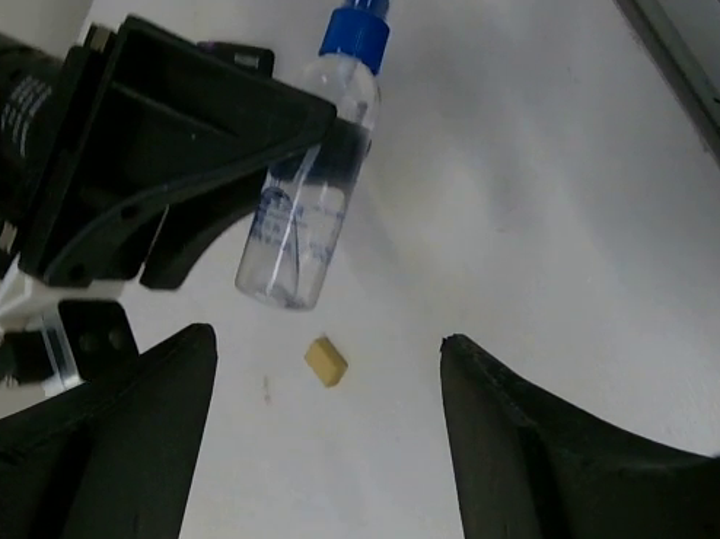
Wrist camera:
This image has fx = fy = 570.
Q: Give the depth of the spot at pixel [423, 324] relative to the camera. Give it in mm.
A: Roughly 381 mm.
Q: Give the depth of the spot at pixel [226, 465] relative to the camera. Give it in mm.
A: Roughly 568 mm.
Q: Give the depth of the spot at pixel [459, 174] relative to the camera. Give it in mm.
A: Roughly 353 mm.
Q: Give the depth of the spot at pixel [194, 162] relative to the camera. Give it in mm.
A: Roughly 197 mm.
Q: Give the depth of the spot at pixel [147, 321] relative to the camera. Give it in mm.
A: Roughly 671 mm.
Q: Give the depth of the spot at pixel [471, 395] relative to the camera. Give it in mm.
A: Roughly 113 mm.
